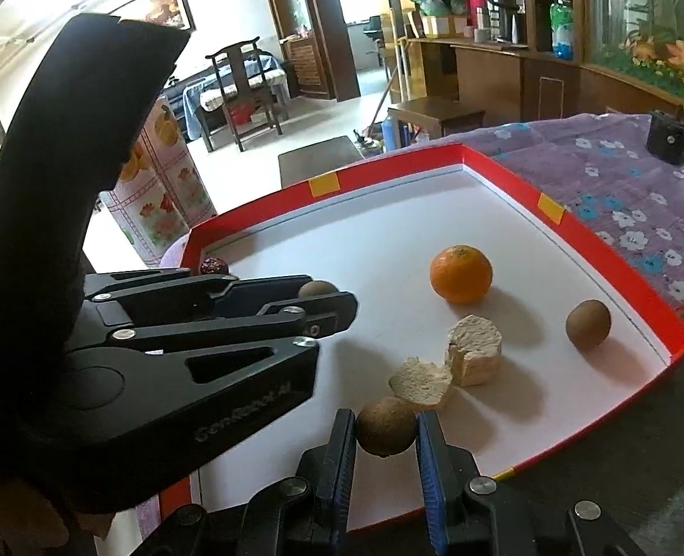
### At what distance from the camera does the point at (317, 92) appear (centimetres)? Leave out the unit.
366.7

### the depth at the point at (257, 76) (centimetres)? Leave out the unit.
266.5

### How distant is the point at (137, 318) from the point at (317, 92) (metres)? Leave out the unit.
4.195

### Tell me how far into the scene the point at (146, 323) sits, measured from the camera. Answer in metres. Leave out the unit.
0.122

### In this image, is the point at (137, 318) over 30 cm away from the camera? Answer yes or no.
no

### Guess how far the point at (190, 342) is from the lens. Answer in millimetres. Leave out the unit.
91

